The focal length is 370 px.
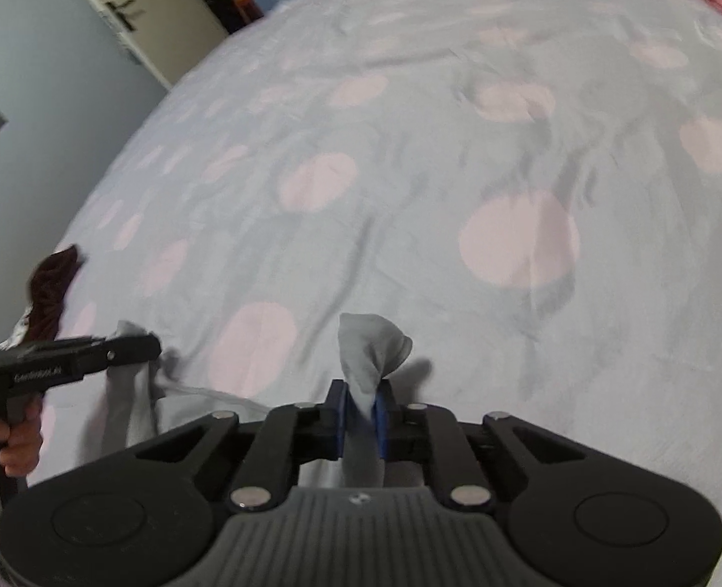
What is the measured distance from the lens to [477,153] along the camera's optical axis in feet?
0.80

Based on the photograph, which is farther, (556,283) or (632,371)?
(556,283)

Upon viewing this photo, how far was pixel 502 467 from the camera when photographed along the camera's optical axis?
70 mm

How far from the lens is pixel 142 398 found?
24.5cm

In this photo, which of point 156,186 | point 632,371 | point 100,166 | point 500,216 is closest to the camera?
point 632,371

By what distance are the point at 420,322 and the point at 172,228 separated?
32.4 centimetres

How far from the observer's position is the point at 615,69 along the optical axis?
0.754ft

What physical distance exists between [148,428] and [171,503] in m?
0.23

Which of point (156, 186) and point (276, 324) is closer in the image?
point (276, 324)

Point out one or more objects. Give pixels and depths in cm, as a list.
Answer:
- dark red cloth [54,278]: 47.0 cm
- garment [371,348]: 13.2 cm

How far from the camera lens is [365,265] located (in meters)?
0.23

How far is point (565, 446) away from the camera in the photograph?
2.77 inches

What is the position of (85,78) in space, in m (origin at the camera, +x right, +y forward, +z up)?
(-1.421, 1.285, 1.110)

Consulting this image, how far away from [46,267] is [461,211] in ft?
2.13

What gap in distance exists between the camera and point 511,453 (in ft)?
0.23

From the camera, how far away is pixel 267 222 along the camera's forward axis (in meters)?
0.30

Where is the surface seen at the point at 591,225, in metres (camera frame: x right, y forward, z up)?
(0.128, 0.177, 0.038)

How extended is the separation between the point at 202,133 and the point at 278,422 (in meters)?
0.59
